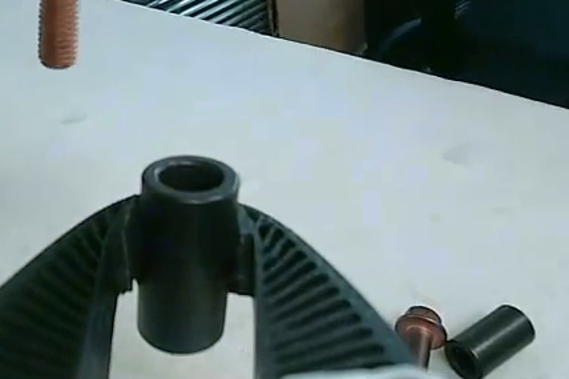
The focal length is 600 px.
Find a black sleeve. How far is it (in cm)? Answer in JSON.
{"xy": [185, 253], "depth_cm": 11.9}
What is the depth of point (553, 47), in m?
0.589
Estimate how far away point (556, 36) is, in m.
0.583
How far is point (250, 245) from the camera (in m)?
0.120
